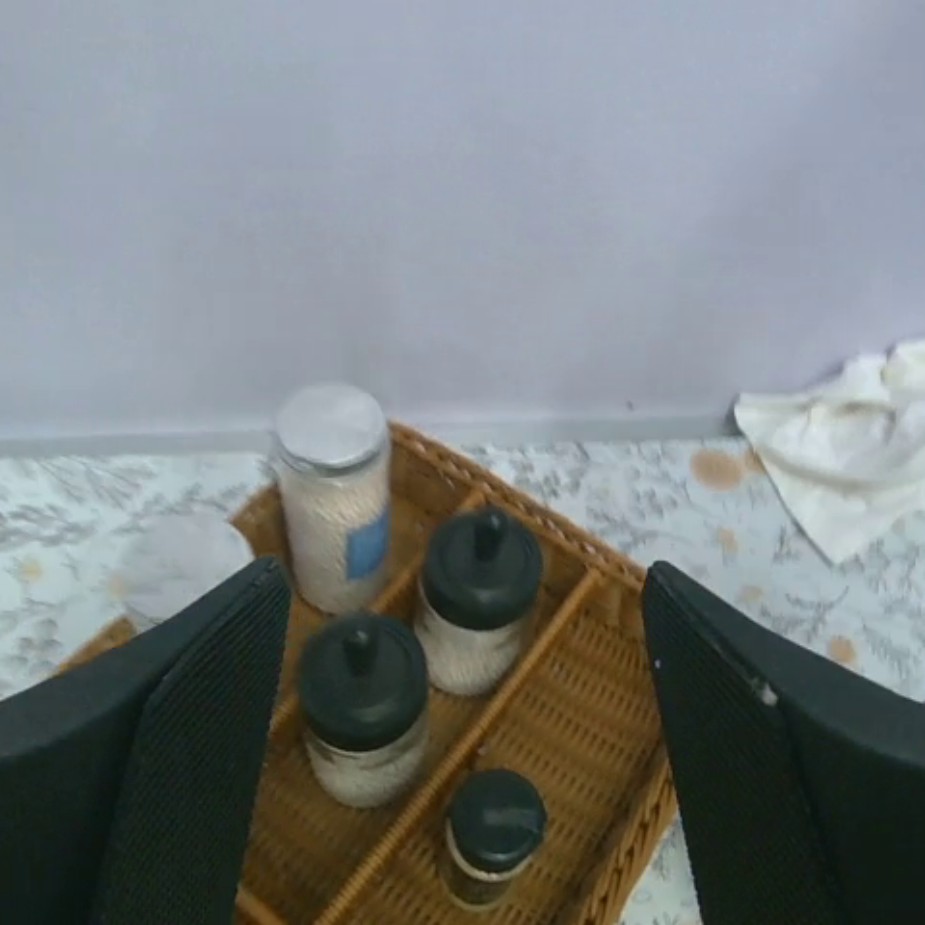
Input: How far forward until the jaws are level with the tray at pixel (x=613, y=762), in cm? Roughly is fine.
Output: 10 centimeters
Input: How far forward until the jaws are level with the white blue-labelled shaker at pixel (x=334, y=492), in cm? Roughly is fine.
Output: 18 centimeters
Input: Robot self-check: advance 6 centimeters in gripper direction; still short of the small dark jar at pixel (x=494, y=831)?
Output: No
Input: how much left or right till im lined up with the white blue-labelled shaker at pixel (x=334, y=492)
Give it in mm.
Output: 72 millimeters left
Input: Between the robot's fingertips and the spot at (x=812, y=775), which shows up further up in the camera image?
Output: The robot's fingertips
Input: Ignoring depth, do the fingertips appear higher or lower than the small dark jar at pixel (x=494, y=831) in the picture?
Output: Higher
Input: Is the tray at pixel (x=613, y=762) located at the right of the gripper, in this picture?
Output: Yes
